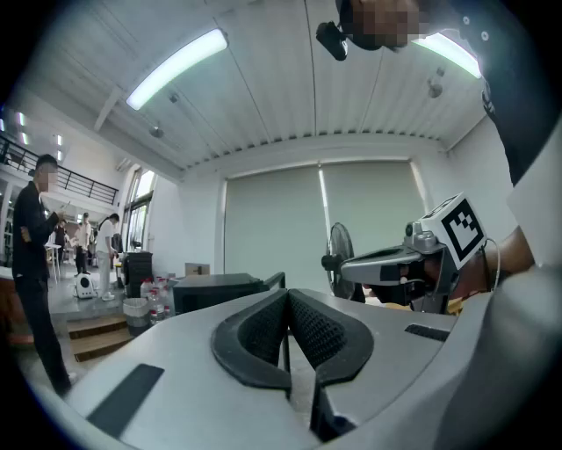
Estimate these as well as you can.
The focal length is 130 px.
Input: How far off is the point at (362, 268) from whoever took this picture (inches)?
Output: 5.8 inches
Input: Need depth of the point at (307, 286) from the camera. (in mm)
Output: 1809 millimeters
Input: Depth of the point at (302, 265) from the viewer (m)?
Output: 1.875 meters
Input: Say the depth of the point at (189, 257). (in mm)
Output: 2002 millimeters
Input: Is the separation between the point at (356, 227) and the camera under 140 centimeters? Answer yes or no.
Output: no
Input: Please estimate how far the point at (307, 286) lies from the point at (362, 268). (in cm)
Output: 188.1 centimeters
